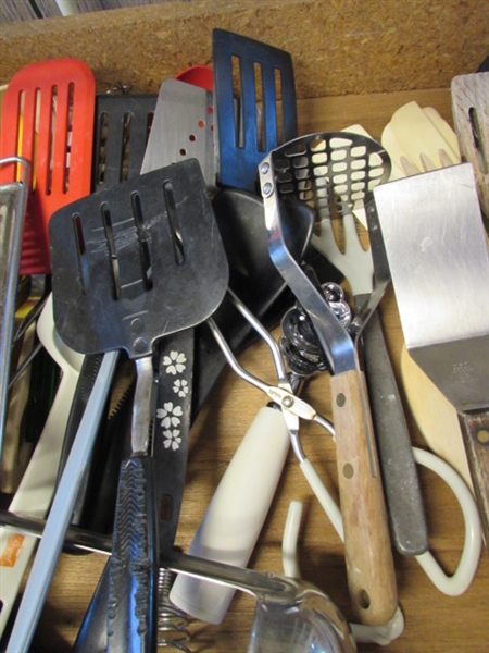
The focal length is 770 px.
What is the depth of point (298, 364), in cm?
44.1
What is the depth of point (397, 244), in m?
0.39
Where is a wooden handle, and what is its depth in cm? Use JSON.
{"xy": [362, 505], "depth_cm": 38.3}
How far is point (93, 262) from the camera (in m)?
0.45
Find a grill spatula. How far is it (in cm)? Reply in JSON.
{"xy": [249, 106], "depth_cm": 49.3}
